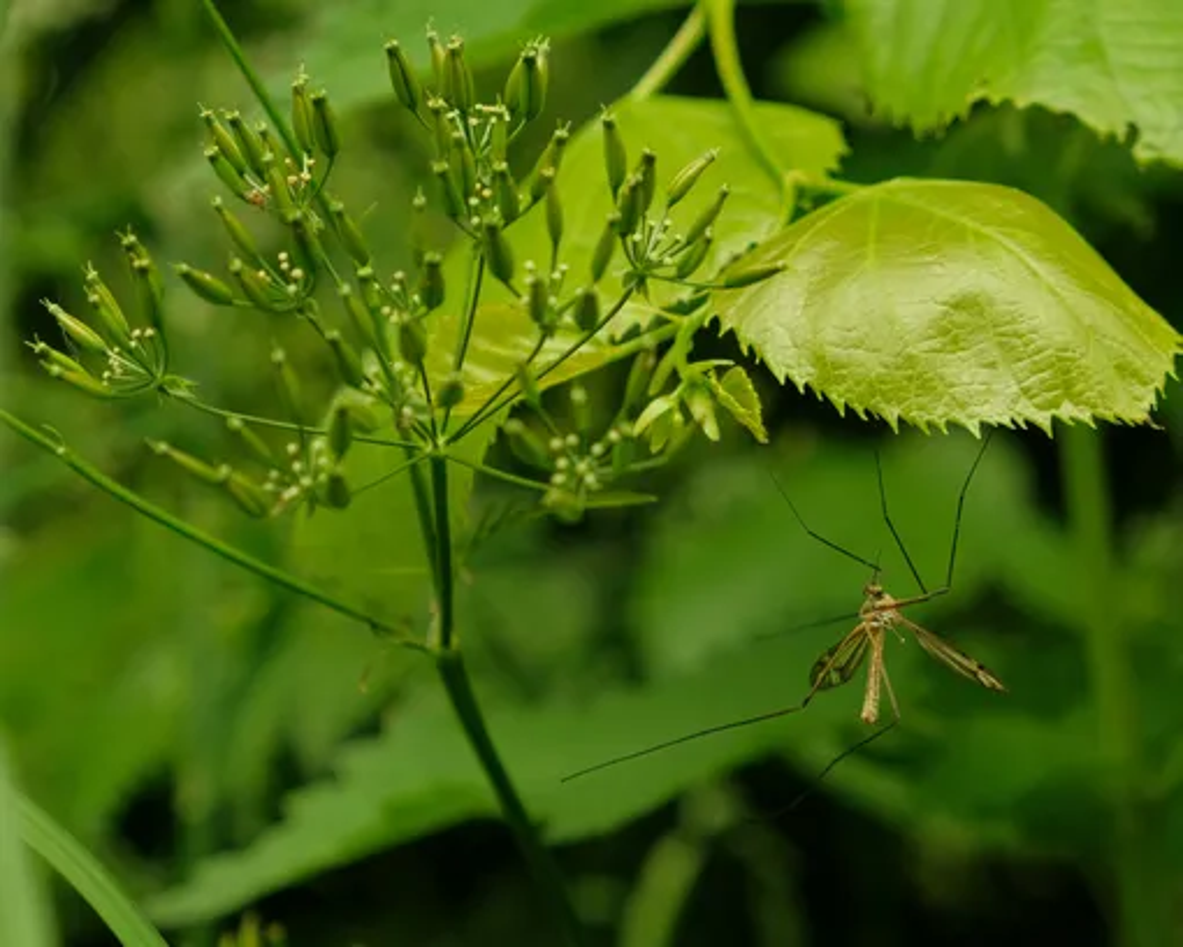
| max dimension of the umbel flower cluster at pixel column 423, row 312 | 75 mm |
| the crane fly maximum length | 68 mm |
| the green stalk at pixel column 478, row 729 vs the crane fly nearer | the green stalk |
